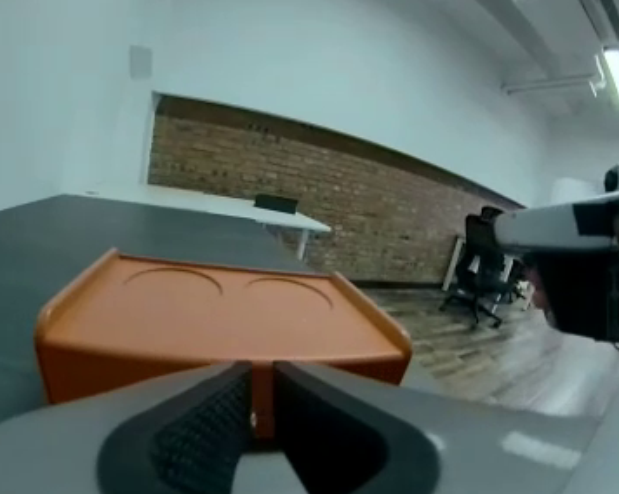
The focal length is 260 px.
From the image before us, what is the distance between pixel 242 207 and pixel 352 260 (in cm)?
145.1

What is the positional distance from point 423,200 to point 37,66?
2.976 meters

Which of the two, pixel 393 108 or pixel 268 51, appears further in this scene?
pixel 393 108

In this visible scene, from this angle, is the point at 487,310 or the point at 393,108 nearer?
the point at 393,108

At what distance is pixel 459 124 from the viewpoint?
2.469m

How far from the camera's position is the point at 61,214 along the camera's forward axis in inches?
19.13

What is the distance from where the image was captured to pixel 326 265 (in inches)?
94.88

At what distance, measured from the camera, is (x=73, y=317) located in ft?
0.391

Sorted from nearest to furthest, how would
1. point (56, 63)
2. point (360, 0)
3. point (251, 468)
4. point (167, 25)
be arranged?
1. point (251, 468)
2. point (56, 63)
3. point (167, 25)
4. point (360, 0)

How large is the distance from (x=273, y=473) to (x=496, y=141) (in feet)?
12.290

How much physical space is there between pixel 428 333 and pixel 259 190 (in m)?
1.726

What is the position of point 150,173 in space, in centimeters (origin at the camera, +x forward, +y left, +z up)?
(160.2, 111.3, 53.0)

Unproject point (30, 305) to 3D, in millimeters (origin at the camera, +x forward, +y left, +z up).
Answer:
(184, 294, -68)

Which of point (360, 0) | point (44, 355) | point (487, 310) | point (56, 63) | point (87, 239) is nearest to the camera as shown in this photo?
point (44, 355)

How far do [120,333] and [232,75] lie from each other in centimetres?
190.4

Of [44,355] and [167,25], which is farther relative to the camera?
[167,25]

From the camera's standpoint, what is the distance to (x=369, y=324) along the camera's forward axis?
0.222 metres

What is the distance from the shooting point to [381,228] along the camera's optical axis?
2.548 metres

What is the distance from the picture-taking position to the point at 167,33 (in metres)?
1.263

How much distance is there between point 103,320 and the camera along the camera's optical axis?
0.424ft

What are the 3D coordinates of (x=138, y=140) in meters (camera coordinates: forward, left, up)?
(1.338, 1.042, 0.674)

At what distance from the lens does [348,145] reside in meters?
2.167

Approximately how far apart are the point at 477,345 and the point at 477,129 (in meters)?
2.192
